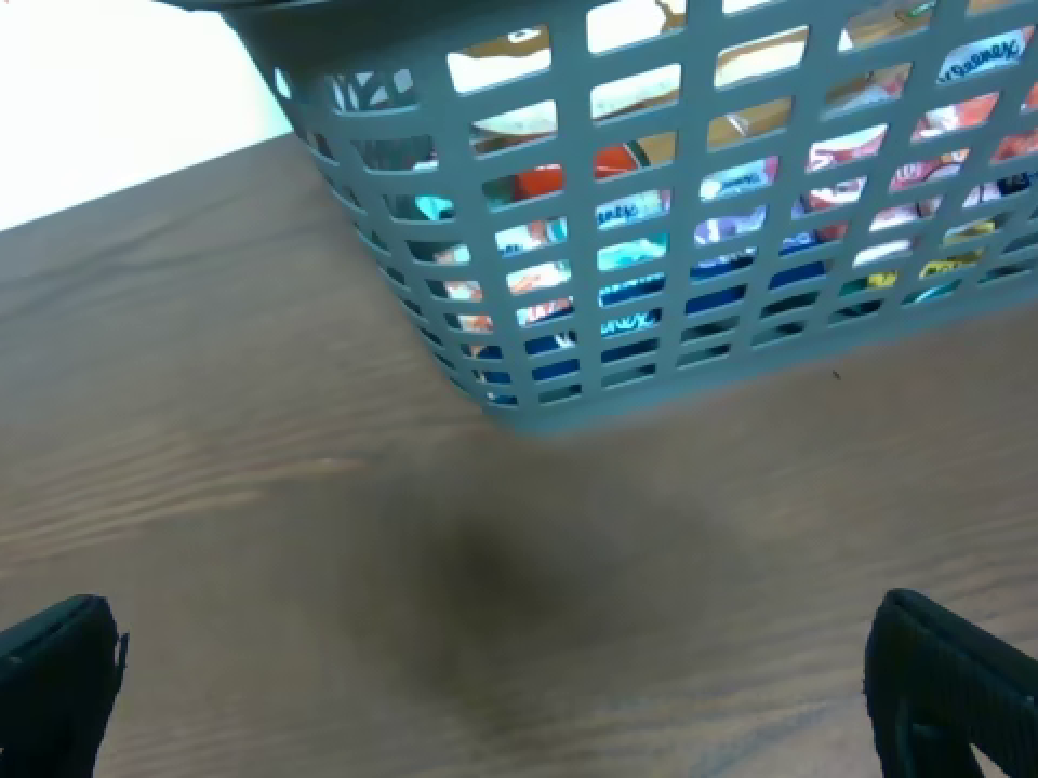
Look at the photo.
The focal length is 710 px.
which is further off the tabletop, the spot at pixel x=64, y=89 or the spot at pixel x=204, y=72 the spot at pixel x=64, y=89
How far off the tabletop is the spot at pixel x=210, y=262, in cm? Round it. 0 cm
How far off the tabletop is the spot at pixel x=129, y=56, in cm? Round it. 10 cm
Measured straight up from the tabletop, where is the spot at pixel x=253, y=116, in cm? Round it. 2 cm
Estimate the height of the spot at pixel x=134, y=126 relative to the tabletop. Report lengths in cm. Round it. 5 cm
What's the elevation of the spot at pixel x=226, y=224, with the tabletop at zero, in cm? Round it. 0 cm
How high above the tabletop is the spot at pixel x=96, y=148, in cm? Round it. 4 cm
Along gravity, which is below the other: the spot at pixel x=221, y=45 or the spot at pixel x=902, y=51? the spot at pixel x=221, y=45
